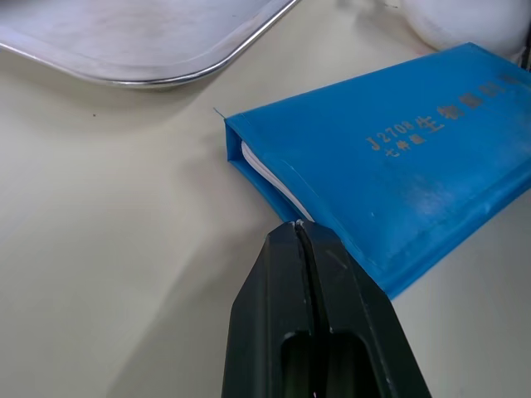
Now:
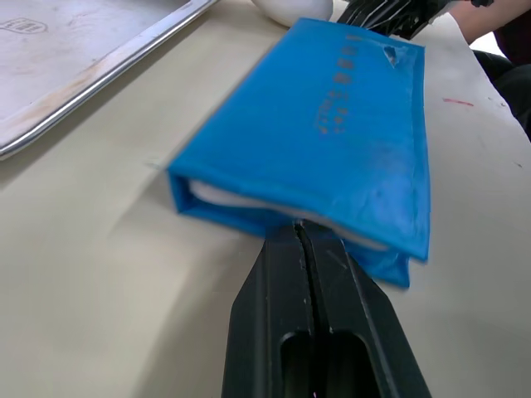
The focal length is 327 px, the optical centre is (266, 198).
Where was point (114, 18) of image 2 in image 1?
out of view
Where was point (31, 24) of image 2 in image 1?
out of view
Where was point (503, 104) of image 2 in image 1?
out of view
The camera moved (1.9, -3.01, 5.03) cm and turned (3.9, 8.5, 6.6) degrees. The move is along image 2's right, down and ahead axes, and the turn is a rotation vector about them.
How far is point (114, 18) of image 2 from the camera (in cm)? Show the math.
Match in image 1: out of view, so can't triangulate
Depth ≈ 21.7 cm
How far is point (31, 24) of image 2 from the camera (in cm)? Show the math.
Match in image 1: out of view, so can't triangulate
Depth ≈ 19.6 cm
